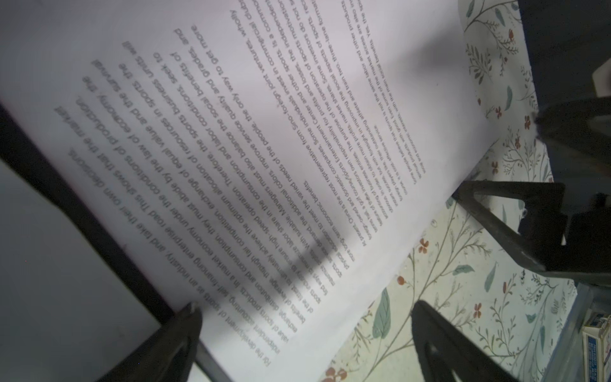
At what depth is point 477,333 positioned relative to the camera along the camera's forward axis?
0.667 ft

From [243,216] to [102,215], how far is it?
53mm

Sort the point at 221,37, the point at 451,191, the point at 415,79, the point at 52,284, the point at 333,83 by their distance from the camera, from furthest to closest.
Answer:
the point at 451,191, the point at 415,79, the point at 333,83, the point at 221,37, the point at 52,284

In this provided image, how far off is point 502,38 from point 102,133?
1.129ft

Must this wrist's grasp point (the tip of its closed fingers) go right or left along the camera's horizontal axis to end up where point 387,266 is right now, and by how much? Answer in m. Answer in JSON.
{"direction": "right", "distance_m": 0.058}

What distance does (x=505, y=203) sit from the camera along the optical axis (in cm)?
22.9

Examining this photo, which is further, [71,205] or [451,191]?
[451,191]

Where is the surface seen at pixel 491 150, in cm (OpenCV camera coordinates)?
(18.6, -3.8, 21.5)

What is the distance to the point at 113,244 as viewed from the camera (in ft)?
0.273

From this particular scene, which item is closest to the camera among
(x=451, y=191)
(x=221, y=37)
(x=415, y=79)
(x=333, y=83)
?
(x=221, y=37)

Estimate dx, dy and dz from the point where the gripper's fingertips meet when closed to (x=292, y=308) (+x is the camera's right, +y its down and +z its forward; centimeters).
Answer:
(-0.7, 1.0, 2.4)

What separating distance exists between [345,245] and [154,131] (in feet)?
0.370

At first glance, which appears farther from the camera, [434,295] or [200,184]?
[434,295]

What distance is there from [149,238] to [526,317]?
38.0 centimetres

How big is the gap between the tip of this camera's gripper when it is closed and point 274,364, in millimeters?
43

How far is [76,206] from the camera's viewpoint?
0.079m

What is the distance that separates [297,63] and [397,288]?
155mm

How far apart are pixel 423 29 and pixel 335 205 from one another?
152 mm

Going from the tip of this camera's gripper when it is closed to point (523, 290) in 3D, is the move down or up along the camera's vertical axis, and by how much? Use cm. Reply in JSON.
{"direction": "down", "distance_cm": 5.6}

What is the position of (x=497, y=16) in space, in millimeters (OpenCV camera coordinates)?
(198, -169, 221)

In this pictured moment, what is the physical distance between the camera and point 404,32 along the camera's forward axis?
0.518ft

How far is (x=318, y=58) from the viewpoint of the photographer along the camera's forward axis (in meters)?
0.125

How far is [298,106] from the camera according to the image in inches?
4.71

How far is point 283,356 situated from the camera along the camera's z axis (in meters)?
0.116

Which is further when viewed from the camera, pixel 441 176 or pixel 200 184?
pixel 441 176

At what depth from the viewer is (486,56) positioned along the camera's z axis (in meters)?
0.210

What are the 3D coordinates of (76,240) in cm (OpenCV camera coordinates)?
(-8.5, 1.7, 7.9)
